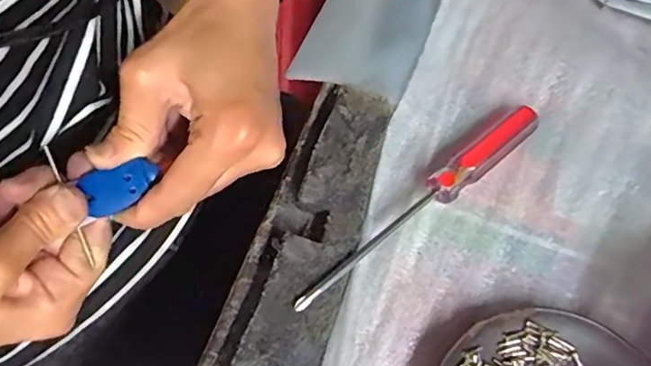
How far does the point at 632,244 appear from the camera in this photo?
0.285 metres

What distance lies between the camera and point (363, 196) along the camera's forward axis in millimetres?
283

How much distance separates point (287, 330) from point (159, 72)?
0.130m

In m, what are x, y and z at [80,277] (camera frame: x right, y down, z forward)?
(-0.116, 0.045, 0.252)

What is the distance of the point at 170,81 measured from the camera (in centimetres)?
23.1

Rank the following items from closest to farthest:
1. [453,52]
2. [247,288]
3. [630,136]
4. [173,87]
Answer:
1. [173,87]
2. [247,288]
3. [630,136]
4. [453,52]

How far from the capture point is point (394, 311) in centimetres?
27.3

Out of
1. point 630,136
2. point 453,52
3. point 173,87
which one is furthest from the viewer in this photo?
point 453,52

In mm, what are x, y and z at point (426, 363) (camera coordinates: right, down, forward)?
(49, 88, 260)

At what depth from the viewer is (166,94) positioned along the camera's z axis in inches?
9.24

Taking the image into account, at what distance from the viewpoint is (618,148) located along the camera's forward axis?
12.05 inches

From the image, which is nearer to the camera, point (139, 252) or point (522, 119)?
point (522, 119)

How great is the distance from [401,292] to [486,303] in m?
0.044

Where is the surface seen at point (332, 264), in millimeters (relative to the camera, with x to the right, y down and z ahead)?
(3, 41, 266)

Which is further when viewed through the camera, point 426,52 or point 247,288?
point 426,52

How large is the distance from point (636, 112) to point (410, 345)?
0.619ft

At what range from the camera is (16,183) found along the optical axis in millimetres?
239

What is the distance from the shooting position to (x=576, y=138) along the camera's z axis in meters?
0.315

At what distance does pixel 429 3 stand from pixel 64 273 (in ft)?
0.886

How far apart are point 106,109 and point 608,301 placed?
299 millimetres

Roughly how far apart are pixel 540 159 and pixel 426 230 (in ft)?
0.284

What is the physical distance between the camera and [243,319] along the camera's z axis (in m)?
0.268

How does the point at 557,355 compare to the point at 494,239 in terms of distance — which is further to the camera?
the point at 494,239
